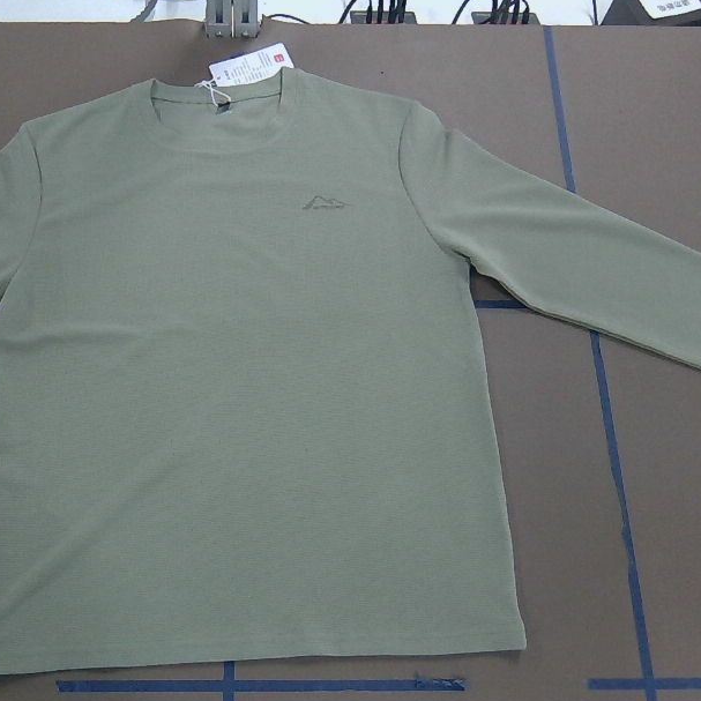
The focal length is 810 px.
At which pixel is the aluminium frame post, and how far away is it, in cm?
(230, 12), 99.0 cm
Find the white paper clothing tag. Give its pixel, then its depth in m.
(268, 60), 1.019 m
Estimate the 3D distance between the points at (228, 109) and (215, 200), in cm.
12.7
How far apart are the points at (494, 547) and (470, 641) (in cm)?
9.5
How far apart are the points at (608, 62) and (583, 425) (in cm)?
49.6
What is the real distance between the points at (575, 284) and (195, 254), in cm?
42.9
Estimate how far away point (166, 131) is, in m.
0.98
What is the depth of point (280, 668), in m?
0.77
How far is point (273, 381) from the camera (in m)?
0.87
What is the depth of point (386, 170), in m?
0.96
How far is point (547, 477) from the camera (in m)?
0.83
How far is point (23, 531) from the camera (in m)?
0.80
